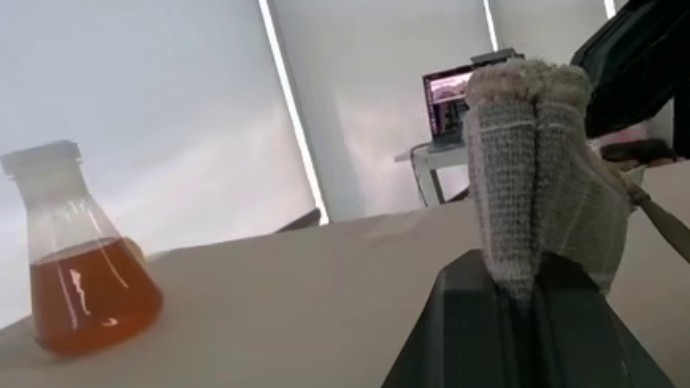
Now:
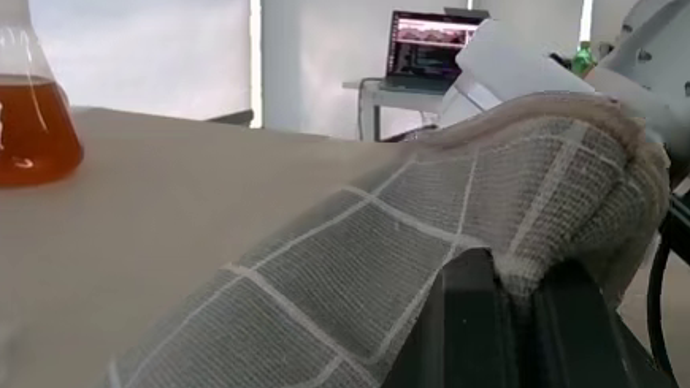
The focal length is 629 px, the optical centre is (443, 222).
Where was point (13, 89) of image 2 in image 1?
[86, 256]
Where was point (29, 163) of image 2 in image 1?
[114, 321]
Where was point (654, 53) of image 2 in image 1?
moved
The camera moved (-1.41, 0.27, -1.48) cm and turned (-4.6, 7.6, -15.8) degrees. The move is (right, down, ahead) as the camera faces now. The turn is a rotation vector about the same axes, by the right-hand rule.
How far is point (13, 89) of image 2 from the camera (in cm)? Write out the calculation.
In image 1: (86, 256)
Lens distortion: too large to triangulate
Estimated depth ≈ 46.7 cm
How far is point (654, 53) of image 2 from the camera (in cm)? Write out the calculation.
In image 1: it moved, so can't triangulate
Estimated depth ≈ 22.6 cm
